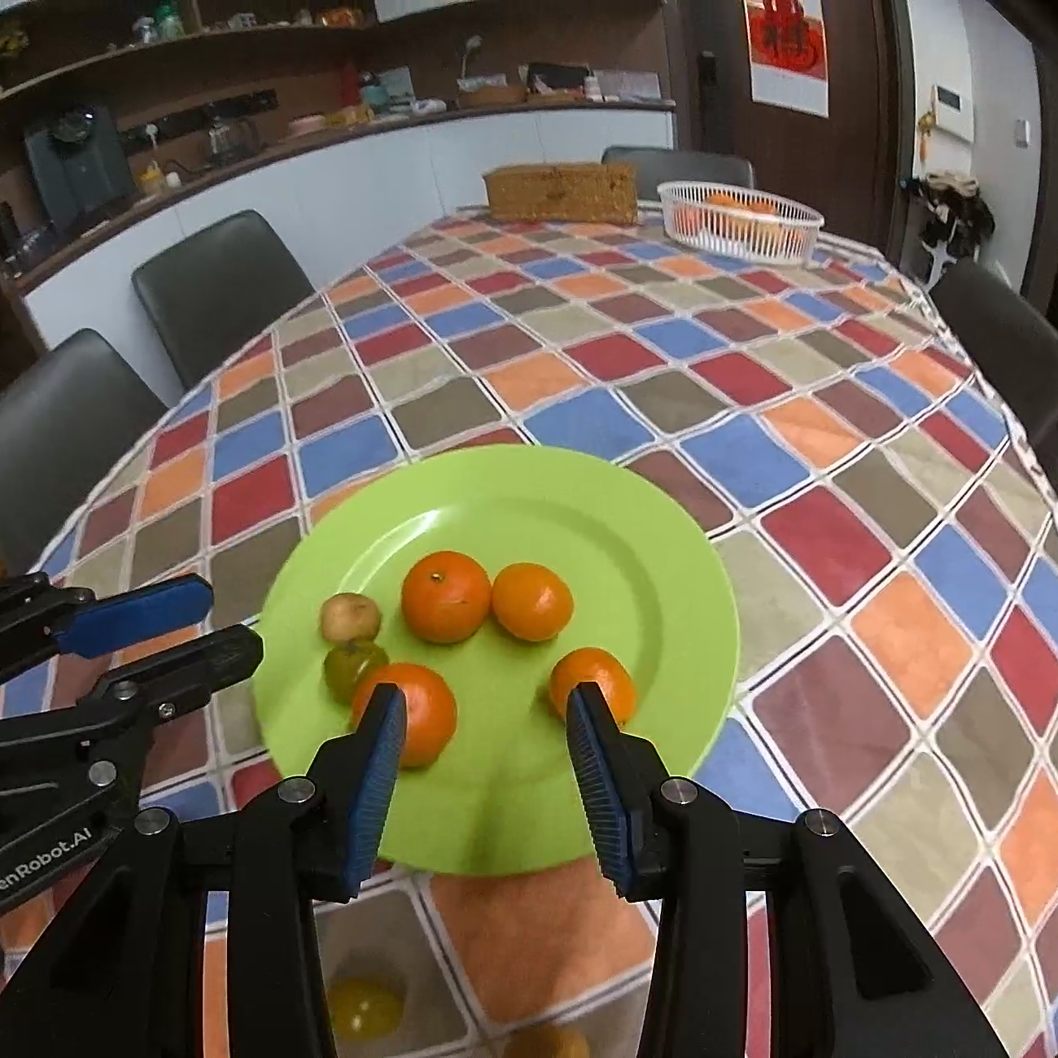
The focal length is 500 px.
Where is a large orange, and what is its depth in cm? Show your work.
Location: (444, 589)
Edge pixels: (446, 551), (446, 643)
Apparent span = 643 - 551 = 92 px
True span ≈ 3.9 cm
Depth = focal length · true span / apparent span = 500 · 3.9 / 92 = 21.2 cm
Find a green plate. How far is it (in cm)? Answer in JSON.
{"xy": [499, 806], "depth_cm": 16.7}
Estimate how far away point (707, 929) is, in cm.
4.7
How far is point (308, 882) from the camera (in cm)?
6.2
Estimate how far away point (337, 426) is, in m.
0.361
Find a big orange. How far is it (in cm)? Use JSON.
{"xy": [430, 703], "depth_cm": 17.8}
